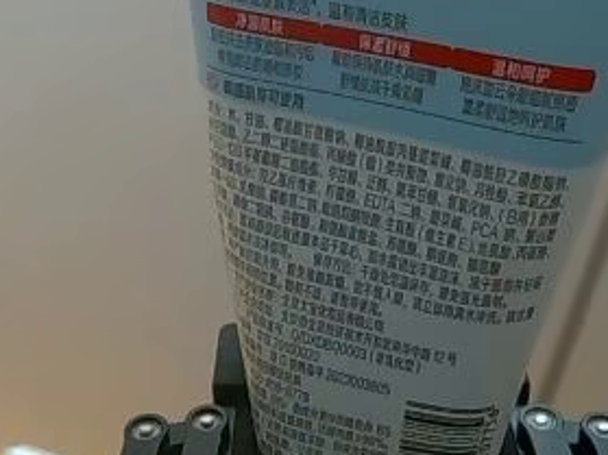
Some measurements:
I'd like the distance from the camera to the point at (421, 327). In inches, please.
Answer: 5.1 in
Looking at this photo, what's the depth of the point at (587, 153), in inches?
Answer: 4.2 in
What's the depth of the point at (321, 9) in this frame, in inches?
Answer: 4.1 in
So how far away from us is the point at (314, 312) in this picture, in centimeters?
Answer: 13.7 cm
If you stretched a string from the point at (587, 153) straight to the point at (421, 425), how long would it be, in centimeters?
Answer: 5.6 cm
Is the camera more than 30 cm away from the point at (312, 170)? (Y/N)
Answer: N
